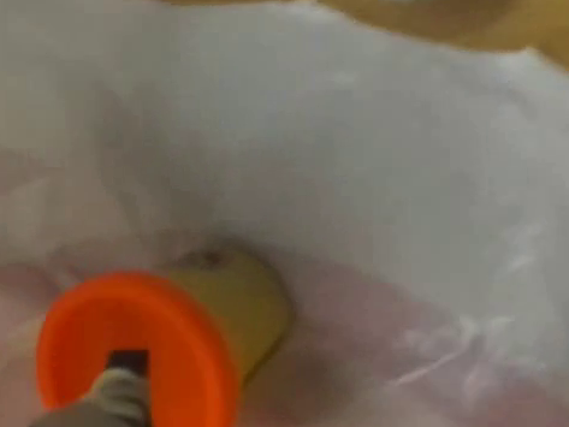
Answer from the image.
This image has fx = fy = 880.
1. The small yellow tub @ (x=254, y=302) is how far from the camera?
Roughly 20.8 cm.
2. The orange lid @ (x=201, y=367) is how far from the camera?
Roughly 17.1 cm.
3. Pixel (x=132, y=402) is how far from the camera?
Roughly 13.1 cm.
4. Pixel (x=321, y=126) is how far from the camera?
Roughly 21.4 cm.
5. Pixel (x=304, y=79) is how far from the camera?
Roughly 21.3 cm.
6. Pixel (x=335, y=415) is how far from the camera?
Roughly 22.4 cm.
